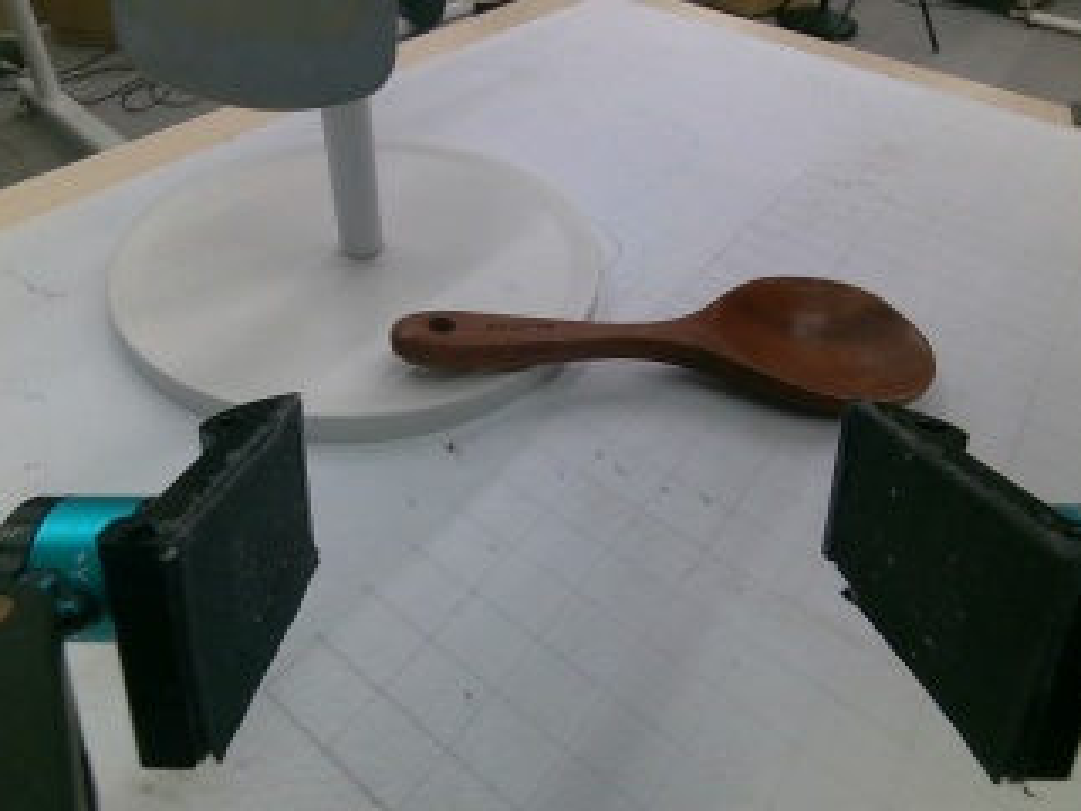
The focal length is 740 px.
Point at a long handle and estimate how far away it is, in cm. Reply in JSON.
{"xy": [457, 342], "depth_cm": 25.4}
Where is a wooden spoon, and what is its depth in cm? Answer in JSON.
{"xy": [809, 342], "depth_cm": 29.4}
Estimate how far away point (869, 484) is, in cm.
9.6
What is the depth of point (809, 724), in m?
0.195
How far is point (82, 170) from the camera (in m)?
0.392
